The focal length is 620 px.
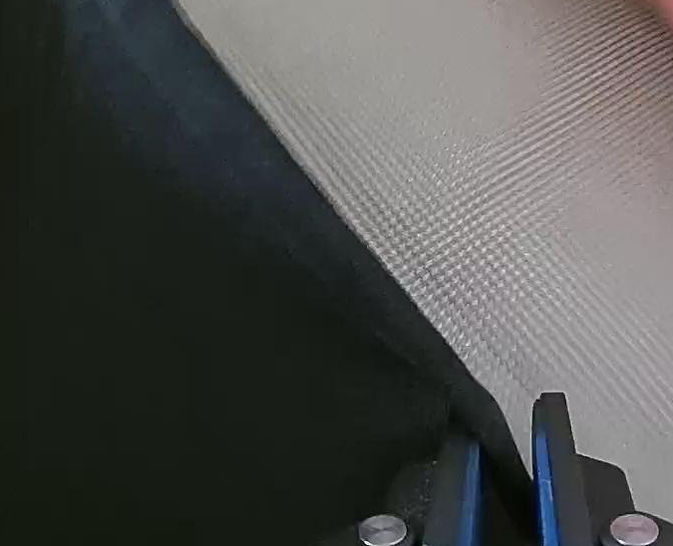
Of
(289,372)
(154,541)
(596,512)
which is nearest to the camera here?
(596,512)

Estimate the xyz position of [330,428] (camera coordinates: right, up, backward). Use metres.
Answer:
(-0.003, -0.040, -0.158)

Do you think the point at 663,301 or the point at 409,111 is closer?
the point at 663,301

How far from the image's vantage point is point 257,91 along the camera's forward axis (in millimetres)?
217

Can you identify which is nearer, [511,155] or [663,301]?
[663,301]

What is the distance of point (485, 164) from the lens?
0.649 feet

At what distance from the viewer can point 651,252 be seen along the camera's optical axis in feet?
0.593

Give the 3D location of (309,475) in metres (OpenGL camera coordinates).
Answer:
(-0.009, -0.051, -0.152)

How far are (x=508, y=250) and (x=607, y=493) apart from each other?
111 mm

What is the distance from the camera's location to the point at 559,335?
17.4cm

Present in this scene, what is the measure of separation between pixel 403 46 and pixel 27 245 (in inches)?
5.99

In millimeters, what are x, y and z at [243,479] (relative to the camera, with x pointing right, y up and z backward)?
(-26, -53, -153)

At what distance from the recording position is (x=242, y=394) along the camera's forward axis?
0.164 meters

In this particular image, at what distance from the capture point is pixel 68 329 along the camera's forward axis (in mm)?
175

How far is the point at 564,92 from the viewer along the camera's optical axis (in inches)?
8.14

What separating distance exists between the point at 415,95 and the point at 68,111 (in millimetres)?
128

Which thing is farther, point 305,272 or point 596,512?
point 305,272

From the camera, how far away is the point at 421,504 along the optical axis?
0.089 meters

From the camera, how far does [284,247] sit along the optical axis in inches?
7.09

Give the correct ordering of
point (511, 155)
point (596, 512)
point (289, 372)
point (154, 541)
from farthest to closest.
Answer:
point (511, 155) → point (289, 372) → point (154, 541) → point (596, 512)

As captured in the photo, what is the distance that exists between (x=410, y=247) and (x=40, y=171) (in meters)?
0.133

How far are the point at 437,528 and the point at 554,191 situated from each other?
0.141 meters

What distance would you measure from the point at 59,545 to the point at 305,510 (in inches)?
2.79
